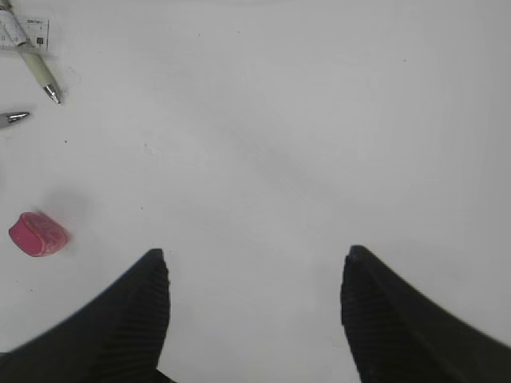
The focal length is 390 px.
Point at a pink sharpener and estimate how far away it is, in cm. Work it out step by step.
Pixel: (37, 234)
Endpoints: (18, 220), (58, 251)
Apparent size = √((58 − 18)² + (251 − 220)²) = 51 px
Real size ≈ 3.9 cm
Depth = focal length × real size / apparent size = 390 × 3.9 / 51 = 29.8 cm
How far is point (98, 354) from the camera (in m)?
0.069
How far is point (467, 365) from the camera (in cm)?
6.2
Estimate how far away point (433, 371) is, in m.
0.064
